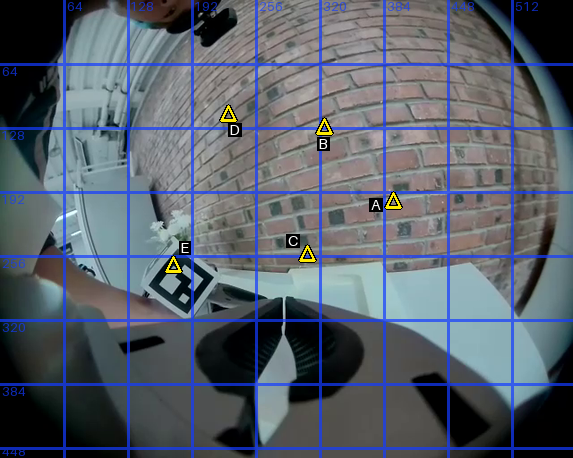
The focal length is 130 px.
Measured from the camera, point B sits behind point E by 0.175 metres.
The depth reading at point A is 0.278 metres.
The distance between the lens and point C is 0.425 metres.
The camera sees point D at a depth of 0.373 metres.
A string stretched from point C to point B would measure 0.365 metres.
